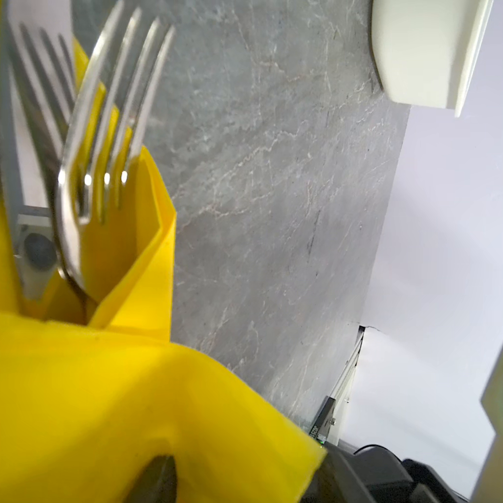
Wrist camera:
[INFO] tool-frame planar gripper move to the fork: left 3.2 cm, then up 7.2 cm
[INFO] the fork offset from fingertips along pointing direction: 1.8 cm
